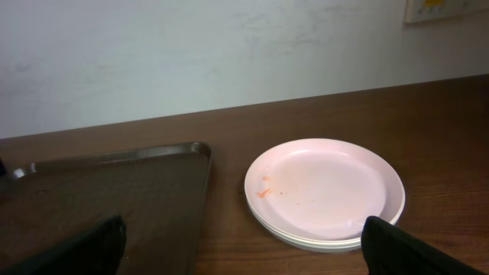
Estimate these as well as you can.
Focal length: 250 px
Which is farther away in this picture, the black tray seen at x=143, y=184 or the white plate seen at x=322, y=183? the black tray
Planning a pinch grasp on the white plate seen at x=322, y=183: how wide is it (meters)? 0.188 metres
